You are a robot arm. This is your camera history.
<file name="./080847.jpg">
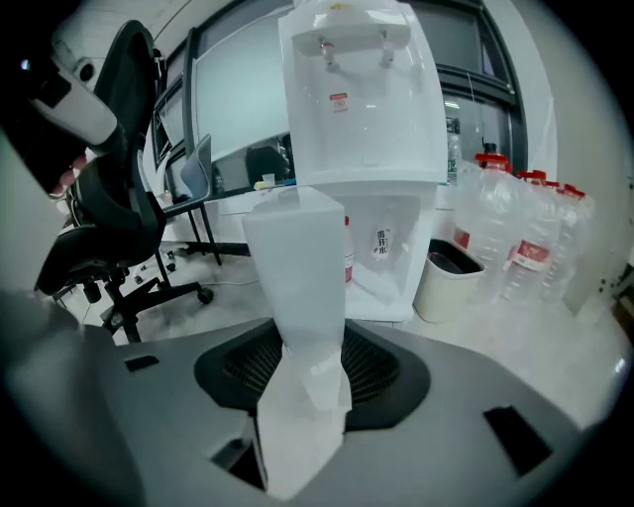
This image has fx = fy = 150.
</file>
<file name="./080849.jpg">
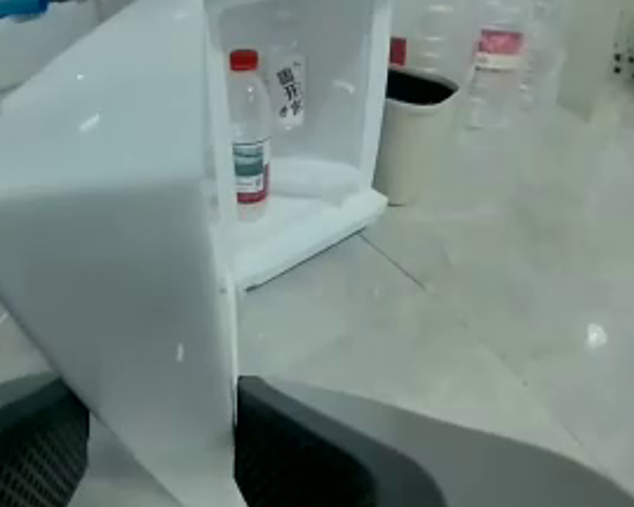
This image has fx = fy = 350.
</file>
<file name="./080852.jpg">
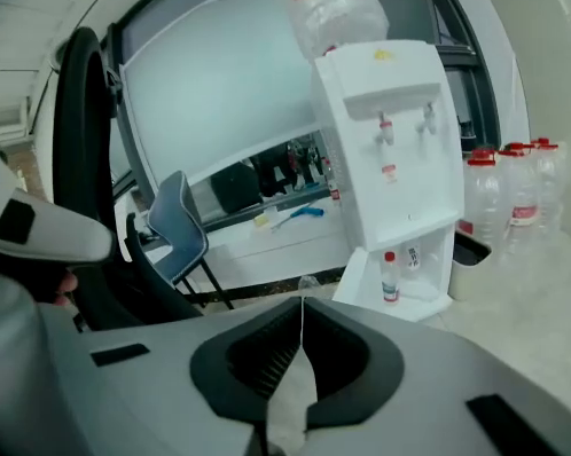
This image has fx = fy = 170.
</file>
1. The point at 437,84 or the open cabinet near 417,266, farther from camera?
the open cabinet near 417,266
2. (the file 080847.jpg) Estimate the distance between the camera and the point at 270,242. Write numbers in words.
two inches
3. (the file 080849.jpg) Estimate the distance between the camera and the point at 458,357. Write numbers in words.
nineteen inches
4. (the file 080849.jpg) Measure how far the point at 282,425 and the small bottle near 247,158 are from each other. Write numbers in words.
fifteen inches
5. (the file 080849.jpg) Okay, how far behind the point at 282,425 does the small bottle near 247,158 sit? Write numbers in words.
thirteen inches
